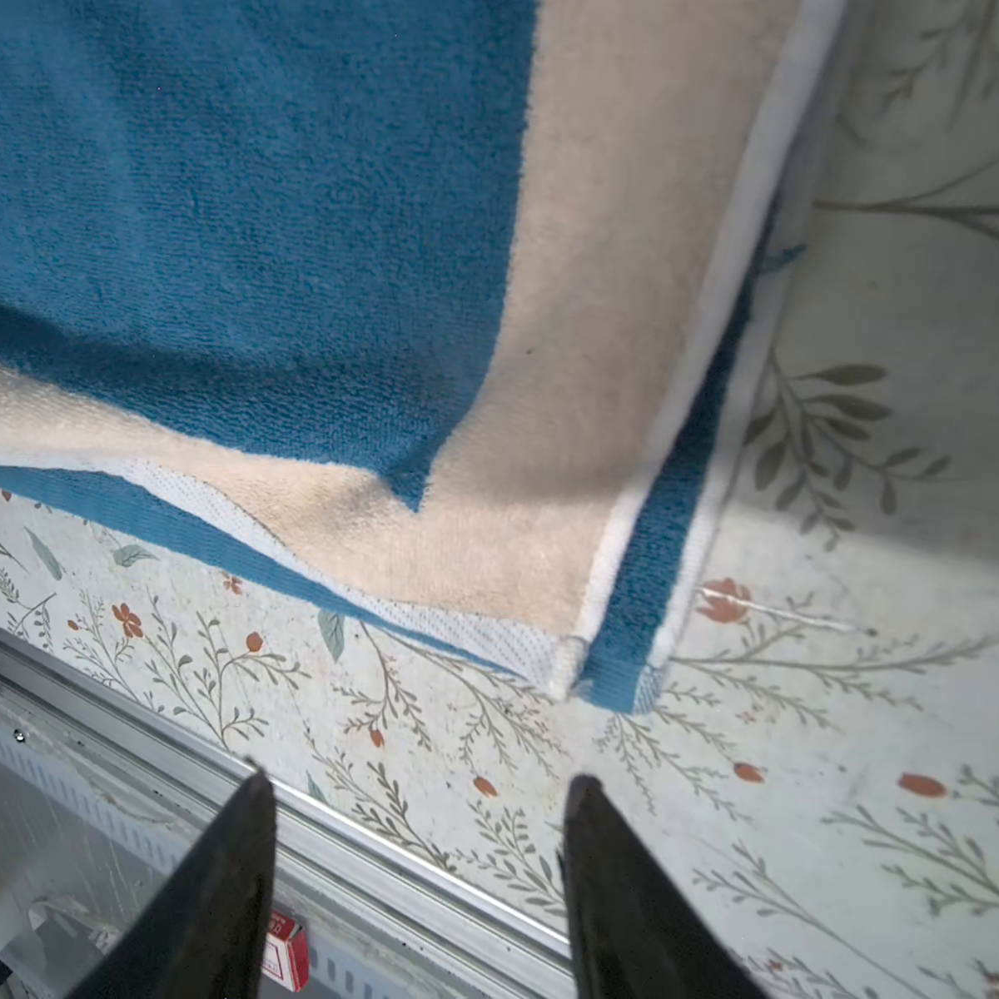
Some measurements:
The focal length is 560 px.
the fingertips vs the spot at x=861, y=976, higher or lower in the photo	higher
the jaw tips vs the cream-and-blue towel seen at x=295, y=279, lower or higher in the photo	lower
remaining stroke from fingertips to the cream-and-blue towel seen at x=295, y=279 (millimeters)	88
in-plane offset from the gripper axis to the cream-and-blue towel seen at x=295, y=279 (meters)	left: 0.030 and up: 0.067
